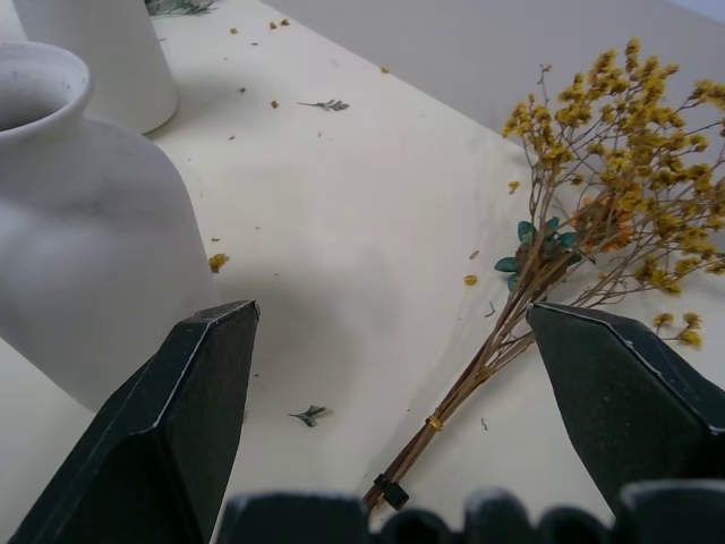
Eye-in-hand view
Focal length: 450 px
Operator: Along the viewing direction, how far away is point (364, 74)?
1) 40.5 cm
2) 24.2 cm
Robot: 1) 40.5 cm
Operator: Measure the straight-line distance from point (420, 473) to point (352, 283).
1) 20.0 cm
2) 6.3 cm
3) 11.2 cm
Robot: 3) 11.2 cm
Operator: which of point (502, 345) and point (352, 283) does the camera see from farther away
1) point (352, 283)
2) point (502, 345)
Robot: 1) point (352, 283)
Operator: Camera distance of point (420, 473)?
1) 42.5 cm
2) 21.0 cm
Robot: 2) 21.0 cm
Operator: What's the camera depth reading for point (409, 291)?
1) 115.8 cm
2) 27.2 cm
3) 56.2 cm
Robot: 2) 27.2 cm
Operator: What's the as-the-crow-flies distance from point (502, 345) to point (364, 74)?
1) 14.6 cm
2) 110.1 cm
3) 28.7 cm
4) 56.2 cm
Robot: 3) 28.7 cm
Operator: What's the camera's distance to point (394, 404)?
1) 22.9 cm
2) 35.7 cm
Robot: 1) 22.9 cm
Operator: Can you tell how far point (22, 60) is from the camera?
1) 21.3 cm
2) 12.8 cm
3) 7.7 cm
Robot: 2) 12.8 cm
